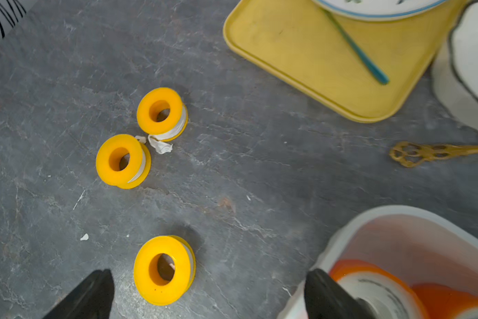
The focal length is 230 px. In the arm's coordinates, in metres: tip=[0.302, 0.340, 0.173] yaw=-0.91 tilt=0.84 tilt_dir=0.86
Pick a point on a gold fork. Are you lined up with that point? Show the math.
Gold fork: at (408, 153)
Going straight down, the gripper lands at: (241, 258)
Gap right in the image ≈ 0.172 m
Gap up in the image ≈ 0.094 m
Image right, in the arm's axes = (cos(yaw), sin(yaw)) = (cos(-0.91), sin(-0.91)) = (0.614, -0.790)
Image up, in the arm's axes = (-sin(yaw), cos(yaw)) = (0.790, 0.614)
Move = gap right × image right + gap up × image up = 0.172 × (0.614, -0.790) + 0.094 × (0.790, 0.614) = (0.180, -0.078) m
Target = tip + move = (0.302, 0.340) + (0.180, -0.078) = (0.482, 0.262) m
Distance to move = √(0.180² + (-0.078)²) = 0.196 m
Lined up (within 0.02 m)? 0.196 ≥ 0.02, so no
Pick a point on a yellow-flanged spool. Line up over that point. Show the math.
Yellow-flanged spool: at (117, 175)
Going straight down, the gripper lands at: (241, 258)
Gap right in the image ≈ -0.134 m
Gap up in the image ≈ 0.079 m
Image right, in the arm's axes = (cos(yaw), sin(yaw)) = (cos(-0.91), sin(-0.91)) = (0.614, -0.790)
Image up, in the arm's axes = (-sin(yaw), cos(yaw)) = (0.790, 0.614)
Move = gap right × image right + gap up × image up = -0.134 × (0.614, -0.790) + 0.079 × (0.790, 0.614) = (-0.020, 0.154) m
Target = tip + move = (0.302, 0.340) + (-0.020, 0.154) = (0.282, 0.494) m
Distance to move = √((-0.020)² + 0.154²) = 0.155 m
Lined up before the move (within 0.02 m)? 0.155 ≥ 0.02, so no
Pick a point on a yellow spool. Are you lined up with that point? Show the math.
Yellow spool: at (160, 291)
Going straight down, the gripper lands at: (241, 258)
Gap right in the image ≈ -0.075 m
Gap up in the image ≈ -0.028 m
Image right, in the arm's axes = (cos(yaw), sin(yaw)) = (cos(-0.91), sin(-0.91)) = (0.614, -0.790)
Image up, in the arm's axes = (-sin(yaw), cos(yaw)) = (0.790, 0.614)
Move = gap right × image right + gap up × image up = -0.075 × (0.614, -0.790) + (-0.028) × (0.790, 0.614) = (-0.068, 0.042) m
Target = tip + move = (0.302, 0.340) + (-0.068, 0.042) = (0.234, 0.382) m
Distance to move = √((-0.068)² + 0.042²) = 0.080 m
Lined up (within 0.02 m)? 0.080 ≥ 0.02, so no
